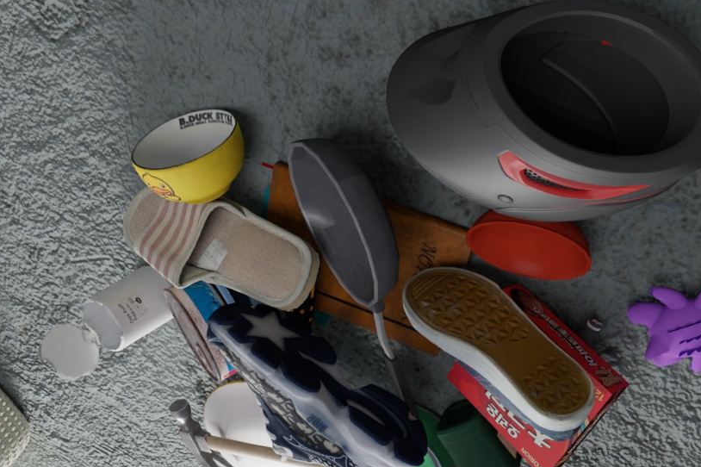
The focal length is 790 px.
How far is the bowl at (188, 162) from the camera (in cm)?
84.5
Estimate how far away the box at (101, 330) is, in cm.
97.7
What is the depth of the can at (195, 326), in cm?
94.7
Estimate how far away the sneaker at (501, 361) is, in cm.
79.1
